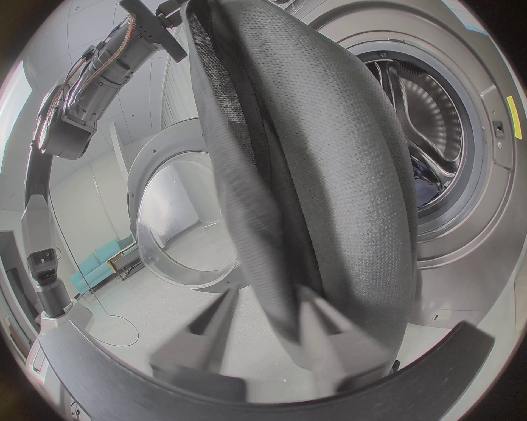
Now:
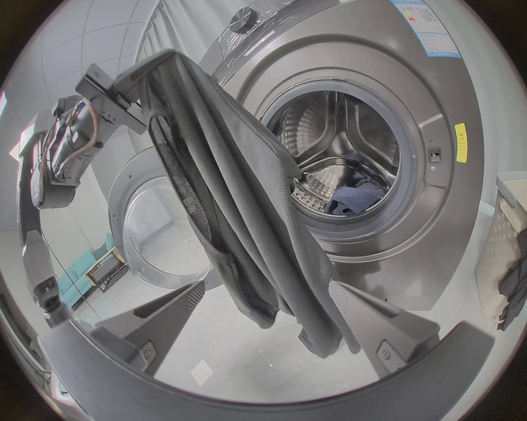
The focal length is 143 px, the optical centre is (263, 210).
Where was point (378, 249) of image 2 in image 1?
[443, 249]
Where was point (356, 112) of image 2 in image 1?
[403, 95]
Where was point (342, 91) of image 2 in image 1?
[401, 52]
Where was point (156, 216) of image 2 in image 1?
[178, 198]
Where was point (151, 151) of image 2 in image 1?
[180, 123]
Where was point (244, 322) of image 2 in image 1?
[265, 332]
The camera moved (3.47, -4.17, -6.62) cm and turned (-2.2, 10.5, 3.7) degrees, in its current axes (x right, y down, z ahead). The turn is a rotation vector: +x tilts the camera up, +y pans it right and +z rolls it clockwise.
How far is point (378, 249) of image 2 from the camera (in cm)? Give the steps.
Same point in image 1: (443, 249)
Lens distortion: too large to triangulate
Depth by eye ≈ 25.3 cm
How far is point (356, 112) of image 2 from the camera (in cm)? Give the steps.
Same point in image 1: (403, 95)
Lens distortion: too large to triangulate
Depth by eye ≈ 34.4 cm
